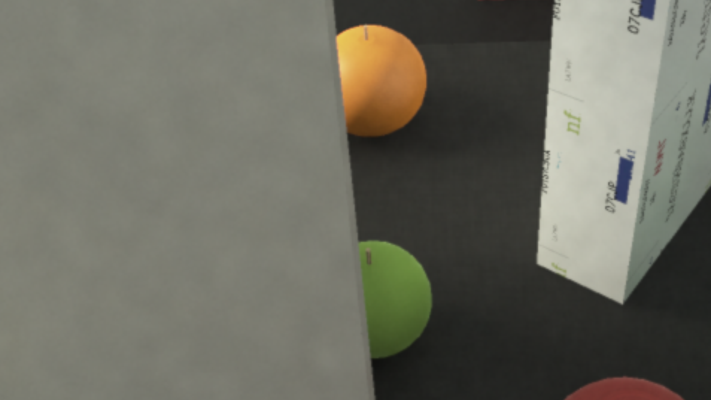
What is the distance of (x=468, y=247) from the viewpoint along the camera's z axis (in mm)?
643

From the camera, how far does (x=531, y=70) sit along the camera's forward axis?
2.483 feet

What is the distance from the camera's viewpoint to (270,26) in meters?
0.332

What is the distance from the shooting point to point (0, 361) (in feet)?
1.232

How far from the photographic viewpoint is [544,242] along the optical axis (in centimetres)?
61.2

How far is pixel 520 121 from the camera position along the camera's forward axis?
0.719 m

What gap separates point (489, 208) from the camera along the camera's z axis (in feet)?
2.180

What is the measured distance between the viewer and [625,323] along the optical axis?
59.5cm

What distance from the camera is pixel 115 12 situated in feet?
1.005
